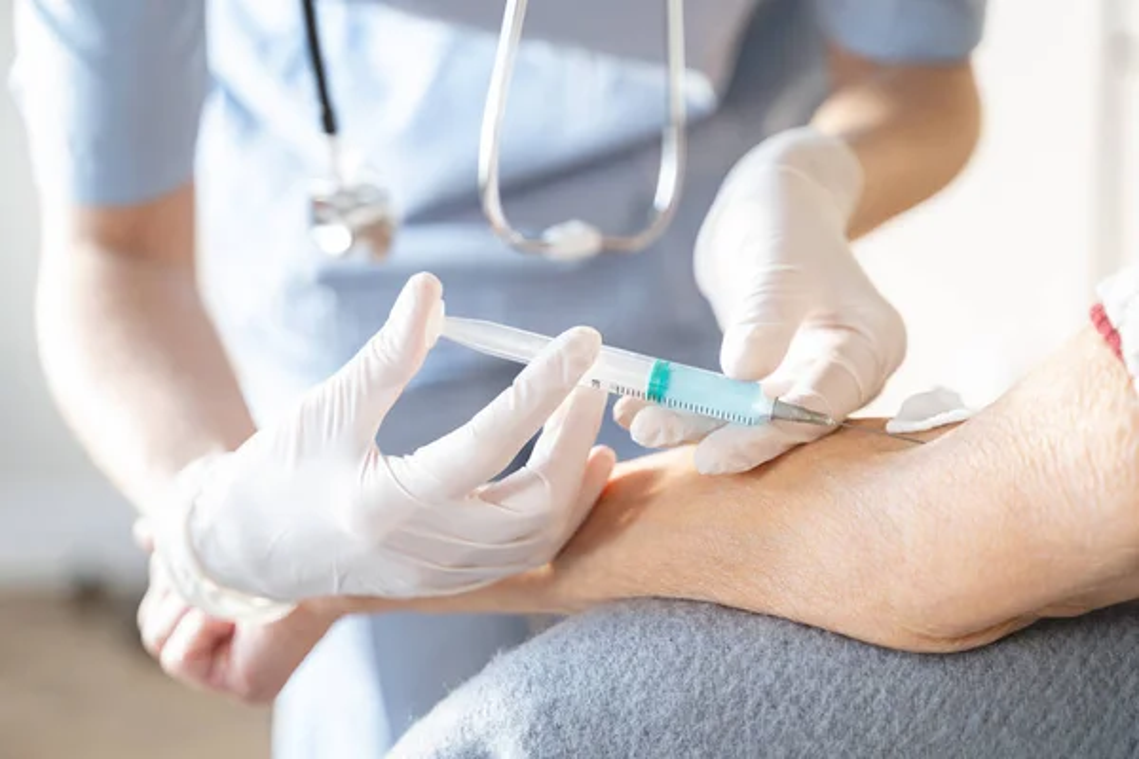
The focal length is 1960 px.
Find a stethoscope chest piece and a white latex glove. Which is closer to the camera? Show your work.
Stethoscope chest piece: pixel (352, 221), depth ≈ 93.4 cm
White latex glove: pixel (395, 503), depth ≈ 73.7 cm
Comparison: 73.7 < 93.4
Closer to the camera: white latex glove
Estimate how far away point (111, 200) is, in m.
0.97
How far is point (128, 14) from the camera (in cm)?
91.4
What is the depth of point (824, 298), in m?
0.81
